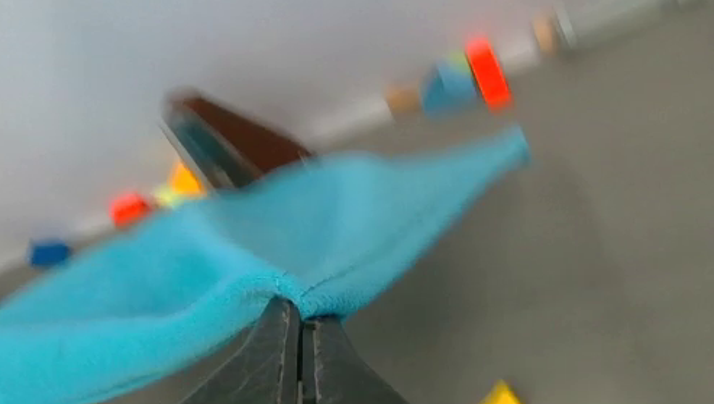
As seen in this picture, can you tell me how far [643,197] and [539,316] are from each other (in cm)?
13.9

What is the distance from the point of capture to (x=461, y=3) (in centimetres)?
65.4

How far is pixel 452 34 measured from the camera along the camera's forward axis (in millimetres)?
683

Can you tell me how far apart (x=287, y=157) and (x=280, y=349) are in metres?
0.60

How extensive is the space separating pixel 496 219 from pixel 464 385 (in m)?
0.16

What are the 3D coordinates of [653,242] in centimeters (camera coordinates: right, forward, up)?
(24.9, 54.2, -3.5)

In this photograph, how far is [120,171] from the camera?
32.02 inches

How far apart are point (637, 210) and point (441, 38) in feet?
0.89

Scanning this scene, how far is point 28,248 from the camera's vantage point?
0.94 m

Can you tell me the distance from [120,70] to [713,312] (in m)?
0.61

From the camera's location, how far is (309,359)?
0.10 metres

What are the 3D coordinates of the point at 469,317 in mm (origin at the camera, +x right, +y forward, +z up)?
(103, 582, -108)

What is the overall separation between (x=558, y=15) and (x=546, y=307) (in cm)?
31.0

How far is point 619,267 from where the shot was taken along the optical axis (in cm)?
54.5

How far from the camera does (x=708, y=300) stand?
1.650 ft

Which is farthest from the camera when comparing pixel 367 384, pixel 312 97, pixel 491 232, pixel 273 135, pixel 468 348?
pixel 312 97

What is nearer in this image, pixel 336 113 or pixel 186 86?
pixel 186 86

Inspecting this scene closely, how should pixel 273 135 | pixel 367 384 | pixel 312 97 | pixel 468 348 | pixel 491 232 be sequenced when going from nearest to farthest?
1. pixel 367 384
2. pixel 468 348
3. pixel 491 232
4. pixel 273 135
5. pixel 312 97

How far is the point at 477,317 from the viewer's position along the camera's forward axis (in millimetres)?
579

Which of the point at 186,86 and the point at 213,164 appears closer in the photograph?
the point at 213,164

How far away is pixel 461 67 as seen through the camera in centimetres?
70.4

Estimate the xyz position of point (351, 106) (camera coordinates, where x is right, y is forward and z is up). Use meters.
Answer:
(-0.008, 0.758, 0.113)

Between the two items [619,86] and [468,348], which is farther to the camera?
[619,86]
